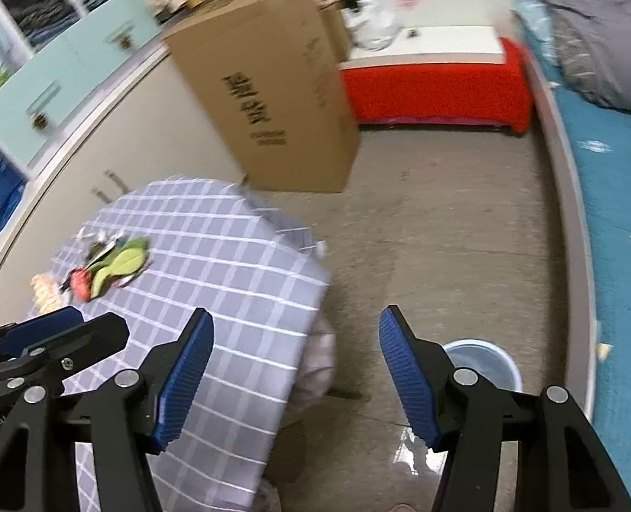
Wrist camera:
Judging by depth only, is the spot at pixel (126, 329) nearer to the viewer than the spot at pixel (542, 269)?
A: Yes
B: No
Answer: A
Guess how far the spot at pixel (351, 478) is from the lens.
A: 779 mm
B: 550 mm
Answer: A
Check whether the spot at pixel (496, 146) lies at a greater depth than the spot at pixel (500, 236).
A: Yes
B: No
Answer: A
